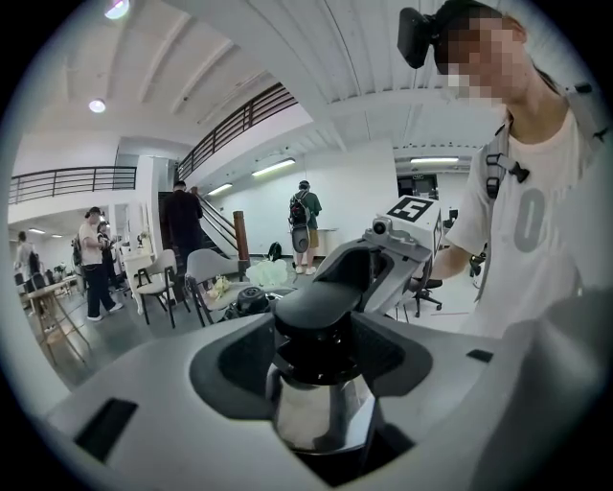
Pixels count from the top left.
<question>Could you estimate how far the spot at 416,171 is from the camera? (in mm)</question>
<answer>Roughly 3528 mm.</answer>
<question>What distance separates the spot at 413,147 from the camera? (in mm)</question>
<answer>Roughly 2714 mm.</answer>
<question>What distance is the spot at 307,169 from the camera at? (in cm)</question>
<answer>The depth is 312.9 cm.</answer>
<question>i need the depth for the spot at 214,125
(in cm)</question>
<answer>About 367.8 cm from the camera.</answer>
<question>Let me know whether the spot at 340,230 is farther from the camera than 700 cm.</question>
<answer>no</answer>
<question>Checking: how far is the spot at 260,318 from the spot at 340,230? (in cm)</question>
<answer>The distance is about 308.4 cm.</answer>
